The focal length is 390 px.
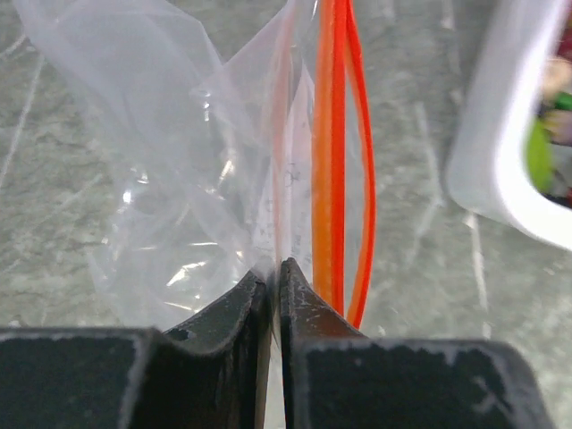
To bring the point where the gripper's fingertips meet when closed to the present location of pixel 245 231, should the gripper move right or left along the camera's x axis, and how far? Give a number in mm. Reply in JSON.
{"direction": "left", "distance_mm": 34}

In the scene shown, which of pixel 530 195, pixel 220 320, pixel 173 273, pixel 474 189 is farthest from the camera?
pixel 173 273

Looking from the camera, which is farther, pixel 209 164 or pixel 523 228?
pixel 209 164

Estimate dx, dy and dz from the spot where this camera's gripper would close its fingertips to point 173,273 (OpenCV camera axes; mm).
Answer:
(-98, 35, 202)

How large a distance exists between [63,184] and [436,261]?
350mm

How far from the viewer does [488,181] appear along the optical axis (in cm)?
22.3

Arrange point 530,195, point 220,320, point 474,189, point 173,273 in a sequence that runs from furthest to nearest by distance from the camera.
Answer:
point 173,273, point 474,189, point 530,195, point 220,320

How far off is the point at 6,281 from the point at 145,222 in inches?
5.27

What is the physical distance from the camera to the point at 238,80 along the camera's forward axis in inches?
14.17

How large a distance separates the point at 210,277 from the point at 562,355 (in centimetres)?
34.0

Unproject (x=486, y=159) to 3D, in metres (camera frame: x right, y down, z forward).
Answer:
(0.121, -0.033, 0.228)

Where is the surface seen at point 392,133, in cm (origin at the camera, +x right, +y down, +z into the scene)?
(10.1, -7.6, 36.2)

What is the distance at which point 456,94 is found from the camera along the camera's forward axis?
365 mm

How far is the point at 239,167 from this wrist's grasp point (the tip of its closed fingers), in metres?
0.220

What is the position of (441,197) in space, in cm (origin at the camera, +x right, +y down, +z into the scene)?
(14.7, -1.6, 36.1)

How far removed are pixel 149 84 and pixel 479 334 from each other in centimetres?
38.6

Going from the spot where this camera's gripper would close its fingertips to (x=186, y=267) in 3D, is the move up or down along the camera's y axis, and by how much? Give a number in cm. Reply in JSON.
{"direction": "down", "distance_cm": 3.0}

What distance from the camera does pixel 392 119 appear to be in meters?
0.363

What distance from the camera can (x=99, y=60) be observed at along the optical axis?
359 millimetres

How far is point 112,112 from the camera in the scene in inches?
14.03

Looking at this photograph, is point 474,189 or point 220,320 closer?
point 220,320

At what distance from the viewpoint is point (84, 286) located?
34.8cm

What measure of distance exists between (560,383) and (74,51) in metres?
0.552

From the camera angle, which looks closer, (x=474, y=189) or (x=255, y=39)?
(x=474, y=189)

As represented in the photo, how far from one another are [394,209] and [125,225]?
9.75 inches

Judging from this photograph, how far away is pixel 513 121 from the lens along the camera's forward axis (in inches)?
8.53

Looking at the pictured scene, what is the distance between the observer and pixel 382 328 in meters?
0.353
